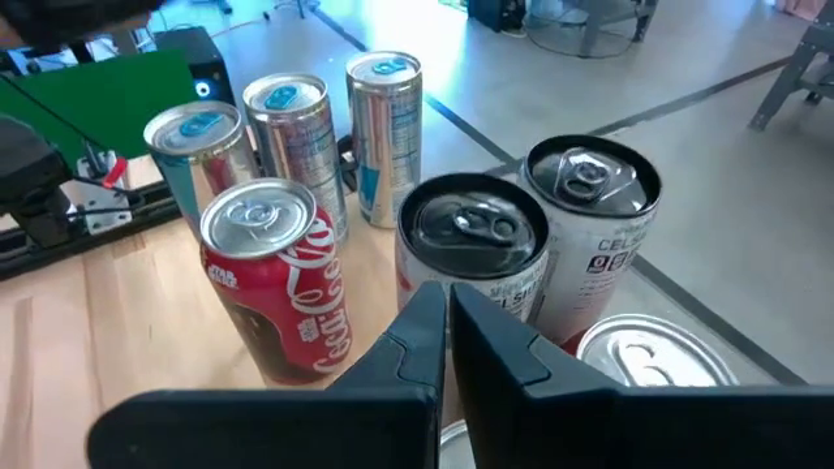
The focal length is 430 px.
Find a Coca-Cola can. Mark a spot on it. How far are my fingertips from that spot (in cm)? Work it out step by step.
Where the fingertips would meet: at (454, 303), depth ≈ 10.9 cm
Coca-Cola can: at (280, 279), depth ≈ 19.2 cm
Forward = object depth − fingertip depth = 19.2 − 10.9 = 8.3 cm
Right of the fingertips ≈ -7.1 cm
Down from the fingertips ≈ 0.3 cm
Straight-line distance = √(forward² + right² + down²) = √(8.3² + (-7.1)² + 0.3²) = 10.9 cm
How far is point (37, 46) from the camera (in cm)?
15.8
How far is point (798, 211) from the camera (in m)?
1.851
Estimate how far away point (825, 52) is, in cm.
202.8
